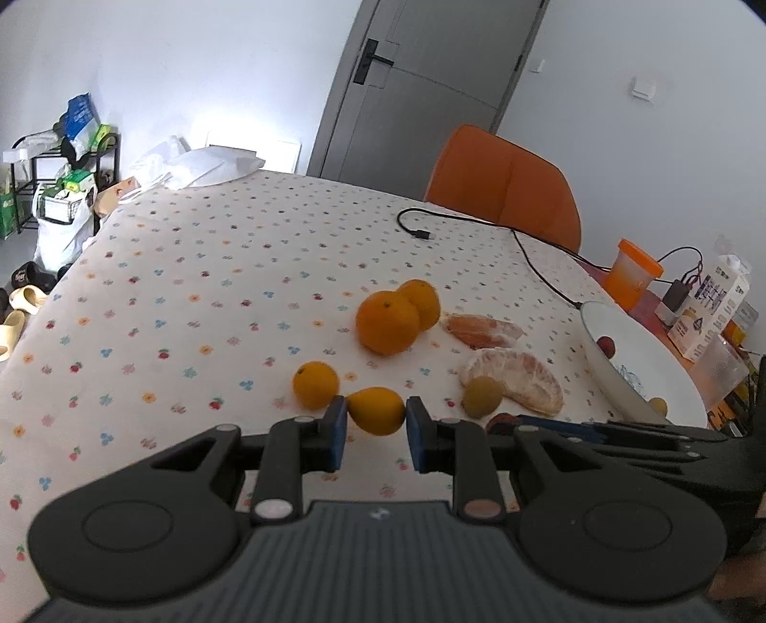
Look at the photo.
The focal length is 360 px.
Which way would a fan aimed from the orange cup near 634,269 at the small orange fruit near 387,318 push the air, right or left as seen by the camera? left
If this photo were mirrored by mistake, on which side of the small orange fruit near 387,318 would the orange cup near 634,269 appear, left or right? left
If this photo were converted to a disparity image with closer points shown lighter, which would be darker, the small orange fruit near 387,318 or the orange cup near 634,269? the orange cup
